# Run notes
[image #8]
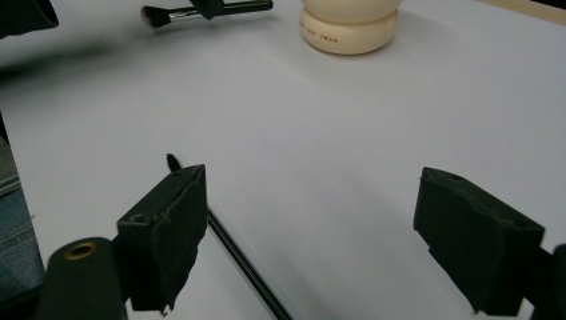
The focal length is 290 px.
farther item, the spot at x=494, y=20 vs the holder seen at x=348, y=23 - the spot at x=494, y=20
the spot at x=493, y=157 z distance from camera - 0.202 meters
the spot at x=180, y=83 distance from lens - 0.287 meters
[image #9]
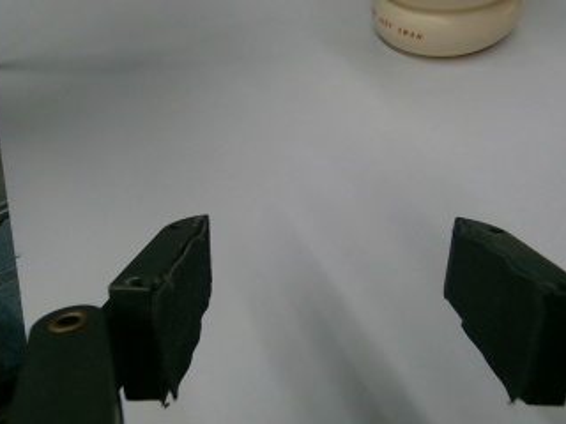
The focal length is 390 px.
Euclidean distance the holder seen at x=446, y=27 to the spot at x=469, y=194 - 0.118 meters
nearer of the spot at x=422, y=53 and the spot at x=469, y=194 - the spot at x=469, y=194
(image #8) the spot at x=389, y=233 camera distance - 0.173 meters
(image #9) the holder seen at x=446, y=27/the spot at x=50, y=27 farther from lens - the spot at x=50, y=27
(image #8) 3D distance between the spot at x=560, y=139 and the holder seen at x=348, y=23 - 0.187 meters
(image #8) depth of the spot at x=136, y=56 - 0.326 meters
